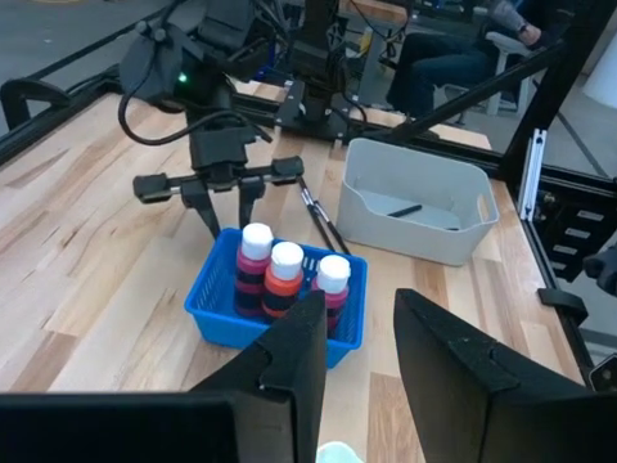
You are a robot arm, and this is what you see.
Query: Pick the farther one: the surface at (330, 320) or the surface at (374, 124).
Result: The surface at (374, 124).
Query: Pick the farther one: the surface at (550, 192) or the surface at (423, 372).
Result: The surface at (550, 192).
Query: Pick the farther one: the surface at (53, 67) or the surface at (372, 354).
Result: The surface at (53, 67).
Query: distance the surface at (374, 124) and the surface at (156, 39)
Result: ~466 millimetres.
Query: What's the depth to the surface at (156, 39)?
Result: ~406 millimetres.
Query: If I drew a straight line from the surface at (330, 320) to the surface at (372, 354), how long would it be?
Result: ~70 millimetres.
